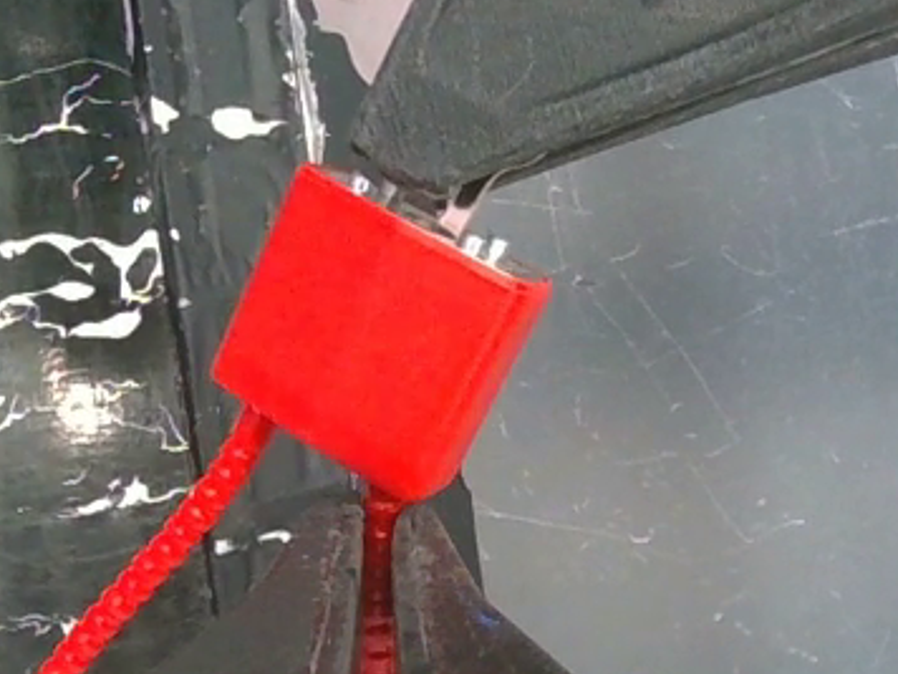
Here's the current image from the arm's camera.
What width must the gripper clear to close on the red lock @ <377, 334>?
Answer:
32 mm
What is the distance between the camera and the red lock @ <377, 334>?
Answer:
128 mm
